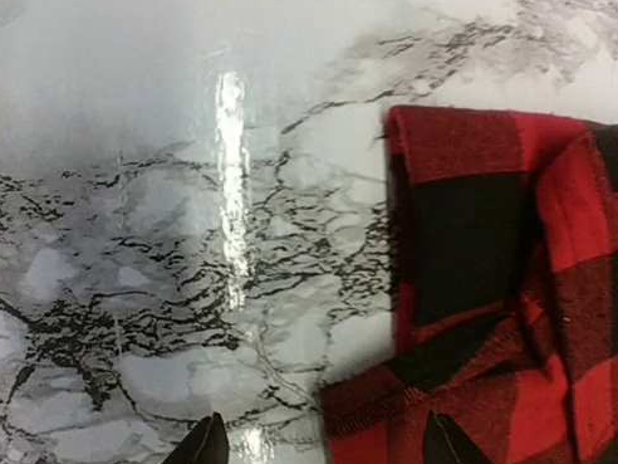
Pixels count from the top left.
Q: tool tip to the plaid at pixel x=574, y=403, distance please
Use centimetres.
A: Approximately 8.3cm.
